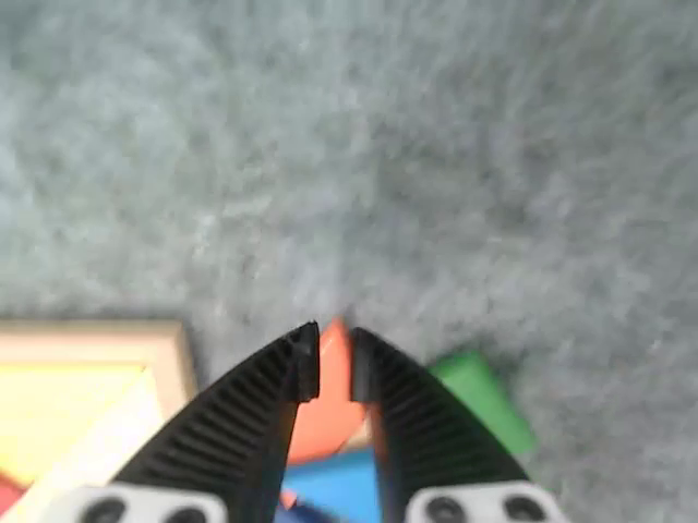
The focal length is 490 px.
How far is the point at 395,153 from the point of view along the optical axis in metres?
0.129

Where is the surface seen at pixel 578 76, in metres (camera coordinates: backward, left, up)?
(-0.119, -0.056, 0.043)

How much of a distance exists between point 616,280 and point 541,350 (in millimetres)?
30

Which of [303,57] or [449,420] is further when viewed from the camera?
[303,57]

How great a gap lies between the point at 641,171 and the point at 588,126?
0.019 metres

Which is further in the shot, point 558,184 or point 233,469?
point 558,184

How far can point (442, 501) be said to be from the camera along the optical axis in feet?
0.247

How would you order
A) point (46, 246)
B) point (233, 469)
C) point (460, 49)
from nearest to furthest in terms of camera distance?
1. point (233, 469)
2. point (460, 49)
3. point (46, 246)

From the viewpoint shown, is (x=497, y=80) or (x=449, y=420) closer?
(x=449, y=420)

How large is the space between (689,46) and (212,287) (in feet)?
0.452

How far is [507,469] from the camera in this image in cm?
8.2

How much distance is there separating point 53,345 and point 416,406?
114 millimetres

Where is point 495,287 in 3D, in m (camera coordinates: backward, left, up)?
(-0.145, -0.044, -0.009)

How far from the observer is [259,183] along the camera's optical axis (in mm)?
134

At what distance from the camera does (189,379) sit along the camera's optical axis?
159mm

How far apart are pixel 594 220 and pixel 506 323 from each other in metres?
0.038

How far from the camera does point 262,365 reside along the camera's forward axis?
4.18 inches

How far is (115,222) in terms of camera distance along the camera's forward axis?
5.55 inches

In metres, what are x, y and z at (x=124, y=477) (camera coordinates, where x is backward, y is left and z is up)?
(-0.077, 0.034, -0.034)

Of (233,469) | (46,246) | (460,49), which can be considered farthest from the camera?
(46,246)

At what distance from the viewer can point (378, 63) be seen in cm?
12.0

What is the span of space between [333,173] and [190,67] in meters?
0.044

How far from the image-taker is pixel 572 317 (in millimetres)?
148
